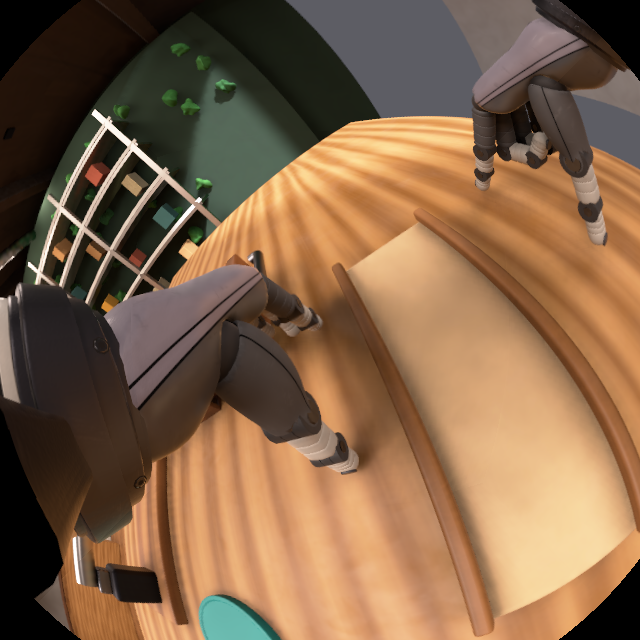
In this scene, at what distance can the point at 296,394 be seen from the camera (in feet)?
0.288

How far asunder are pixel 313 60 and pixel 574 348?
3.753 meters

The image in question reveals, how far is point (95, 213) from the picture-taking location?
1662 millimetres

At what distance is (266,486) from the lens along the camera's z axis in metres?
0.157

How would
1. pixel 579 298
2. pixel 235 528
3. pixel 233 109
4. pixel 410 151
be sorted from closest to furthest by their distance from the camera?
pixel 579 298, pixel 235 528, pixel 410 151, pixel 233 109

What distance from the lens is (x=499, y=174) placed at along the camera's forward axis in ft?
0.579

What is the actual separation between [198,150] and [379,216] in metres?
2.842

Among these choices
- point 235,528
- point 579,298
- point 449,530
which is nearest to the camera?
point 449,530

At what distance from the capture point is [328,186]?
1.307ft

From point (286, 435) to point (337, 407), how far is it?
77 mm

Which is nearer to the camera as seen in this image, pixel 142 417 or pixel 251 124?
pixel 142 417

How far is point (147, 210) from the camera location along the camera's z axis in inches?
86.18

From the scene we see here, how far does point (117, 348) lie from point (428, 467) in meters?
0.122

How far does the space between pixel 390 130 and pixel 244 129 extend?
8.134ft

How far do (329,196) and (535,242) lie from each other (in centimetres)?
32.1

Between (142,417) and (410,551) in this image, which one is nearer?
(142,417)

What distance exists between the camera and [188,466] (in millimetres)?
222

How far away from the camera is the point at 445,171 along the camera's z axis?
0.756 ft

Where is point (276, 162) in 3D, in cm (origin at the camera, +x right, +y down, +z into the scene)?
(-50.3, -182.0, 234.0)

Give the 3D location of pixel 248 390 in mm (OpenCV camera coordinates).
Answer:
(-24, 23, 75)

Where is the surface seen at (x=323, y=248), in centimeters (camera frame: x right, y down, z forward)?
(0.4, -8.7, 28.6)

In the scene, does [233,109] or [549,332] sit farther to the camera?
[233,109]

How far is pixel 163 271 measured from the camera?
2.770m
